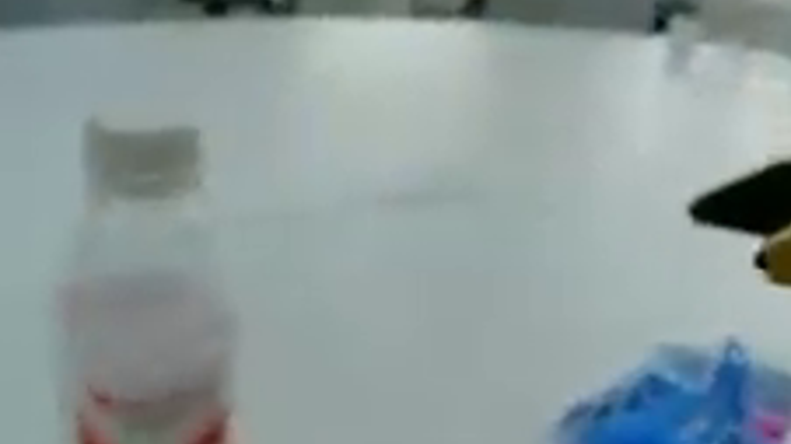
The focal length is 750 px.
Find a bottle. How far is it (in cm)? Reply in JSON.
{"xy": [145, 302], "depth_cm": 19.2}
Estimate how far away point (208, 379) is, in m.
0.207
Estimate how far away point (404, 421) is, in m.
0.358
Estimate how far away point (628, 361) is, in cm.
42.2
